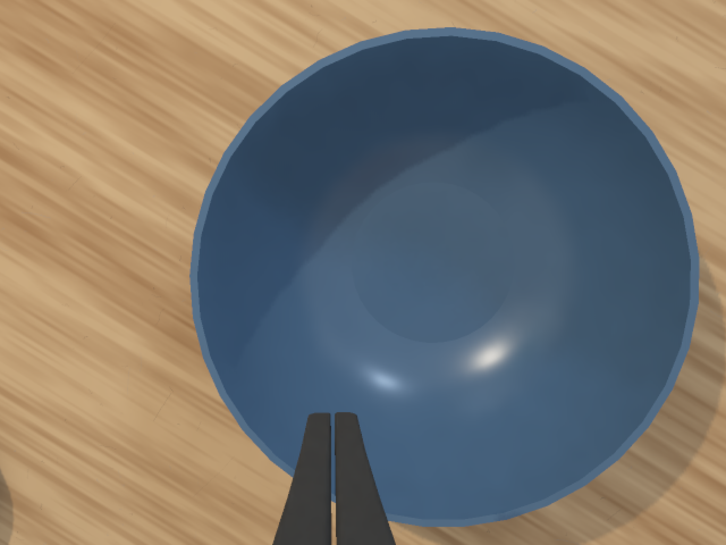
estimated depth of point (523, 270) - 34 centimetres.
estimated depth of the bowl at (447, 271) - 35 centimetres.
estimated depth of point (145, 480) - 38 centimetres.
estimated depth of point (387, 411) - 34 centimetres.
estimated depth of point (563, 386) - 33 centimetres.
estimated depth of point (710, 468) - 36 centimetres.
